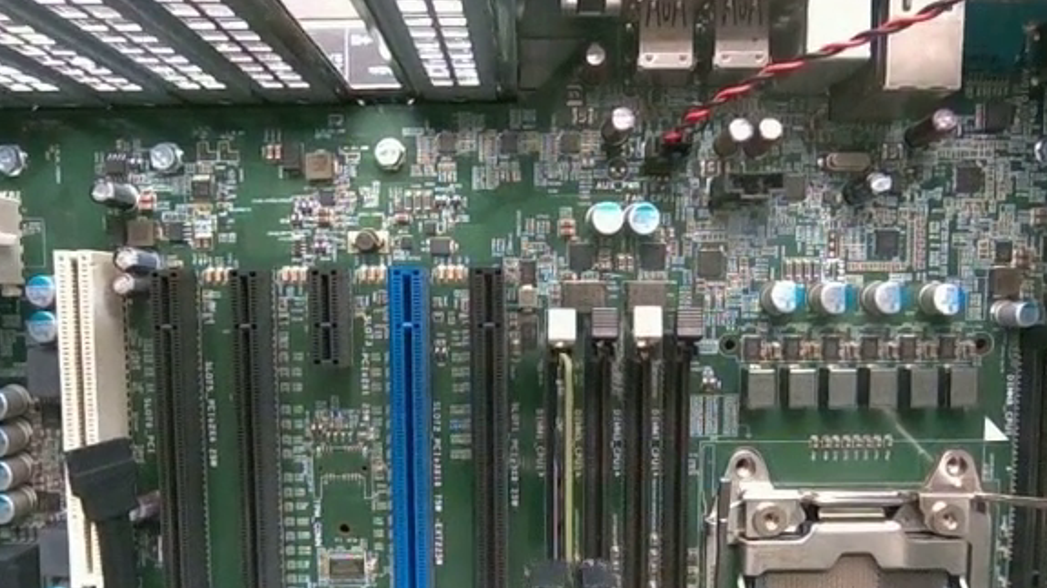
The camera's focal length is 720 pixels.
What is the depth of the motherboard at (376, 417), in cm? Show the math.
Real size ≈ 26.7 cm
Edges: (8, 436), (1016, 385)
Size in pixels = √((1016 - 8)² + (436 - 385)²) = 1009 px
Distance from the camera = focal length · real size / size in pixels = 720 · 26.7 / 1009 = 19.1 cm
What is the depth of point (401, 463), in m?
0.184
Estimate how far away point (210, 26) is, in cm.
13.4
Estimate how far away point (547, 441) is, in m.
0.189
